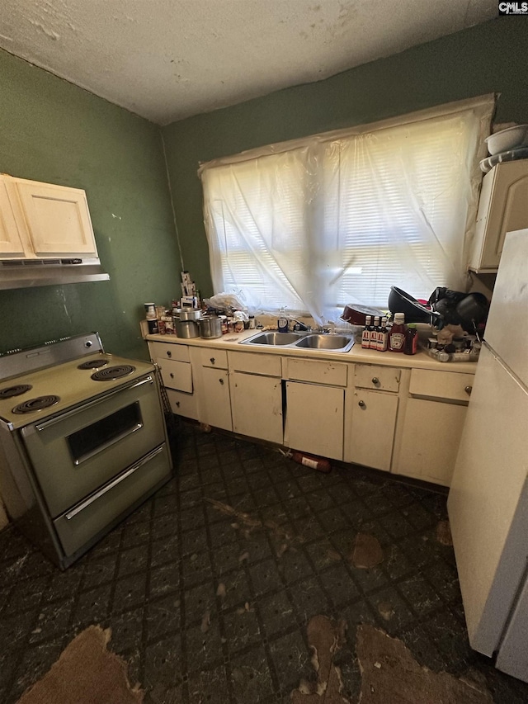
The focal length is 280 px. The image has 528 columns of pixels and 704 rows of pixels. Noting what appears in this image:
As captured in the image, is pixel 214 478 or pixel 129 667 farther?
pixel 214 478

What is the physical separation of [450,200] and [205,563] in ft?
7.96

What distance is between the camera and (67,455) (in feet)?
4.29

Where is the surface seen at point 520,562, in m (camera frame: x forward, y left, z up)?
(0.86, -0.78, -0.64)

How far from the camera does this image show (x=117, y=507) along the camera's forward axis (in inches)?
61.4

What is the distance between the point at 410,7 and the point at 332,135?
620mm

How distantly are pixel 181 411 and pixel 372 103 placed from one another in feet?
8.54

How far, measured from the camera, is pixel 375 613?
1.16 meters

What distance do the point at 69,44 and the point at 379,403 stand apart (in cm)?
261

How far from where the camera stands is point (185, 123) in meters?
2.34

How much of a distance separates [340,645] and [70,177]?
2.87 meters

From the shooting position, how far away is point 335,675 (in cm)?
100

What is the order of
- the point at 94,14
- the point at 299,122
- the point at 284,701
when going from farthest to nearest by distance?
1. the point at 299,122
2. the point at 94,14
3. the point at 284,701

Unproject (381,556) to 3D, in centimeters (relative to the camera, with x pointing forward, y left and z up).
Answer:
(137, -57, -100)

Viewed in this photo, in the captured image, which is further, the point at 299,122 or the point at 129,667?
the point at 299,122

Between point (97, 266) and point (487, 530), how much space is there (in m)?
2.29

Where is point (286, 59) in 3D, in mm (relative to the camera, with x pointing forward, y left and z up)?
(1692, -137, 1762)

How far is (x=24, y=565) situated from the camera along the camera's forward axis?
1415mm

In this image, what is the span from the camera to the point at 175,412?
2494 millimetres

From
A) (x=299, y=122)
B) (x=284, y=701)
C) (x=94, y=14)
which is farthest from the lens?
(x=299, y=122)

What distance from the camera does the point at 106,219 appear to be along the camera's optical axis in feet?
6.83

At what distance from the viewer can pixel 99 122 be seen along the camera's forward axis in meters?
1.97

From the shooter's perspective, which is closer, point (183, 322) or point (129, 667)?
point (129, 667)
